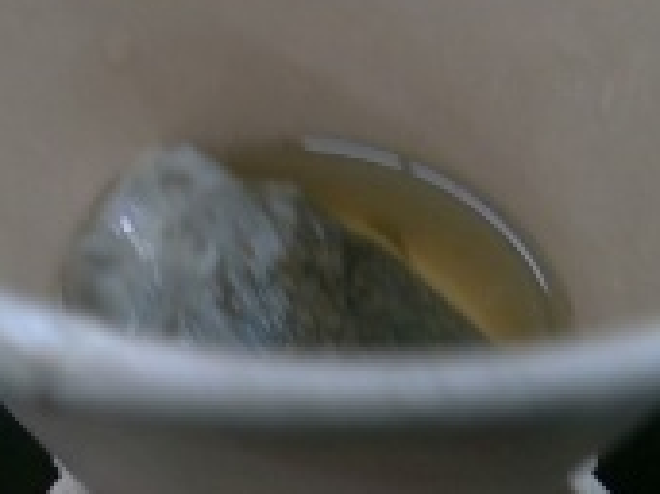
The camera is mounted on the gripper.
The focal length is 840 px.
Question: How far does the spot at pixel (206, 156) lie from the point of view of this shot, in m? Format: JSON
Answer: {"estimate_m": 0.090}

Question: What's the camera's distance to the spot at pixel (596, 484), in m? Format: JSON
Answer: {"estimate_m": 0.110}

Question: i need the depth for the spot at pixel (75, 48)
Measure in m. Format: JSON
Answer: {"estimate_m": 0.086}

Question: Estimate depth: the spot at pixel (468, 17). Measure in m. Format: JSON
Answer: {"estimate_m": 0.090}

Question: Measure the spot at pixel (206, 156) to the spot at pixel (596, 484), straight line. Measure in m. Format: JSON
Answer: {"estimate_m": 0.066}

